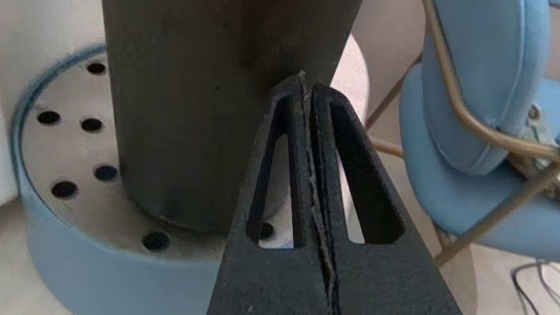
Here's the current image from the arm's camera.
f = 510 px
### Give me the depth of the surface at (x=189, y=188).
The depth is 0.165 m.

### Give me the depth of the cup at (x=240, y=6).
The depth is 0.121 m.

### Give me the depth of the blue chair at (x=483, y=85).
The depth is 0.661 m.

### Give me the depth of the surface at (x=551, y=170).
The depth is 0.680 m.

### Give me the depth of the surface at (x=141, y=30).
The depth is 0.133 m.

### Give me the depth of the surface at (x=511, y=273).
The depth is 1.287 m.

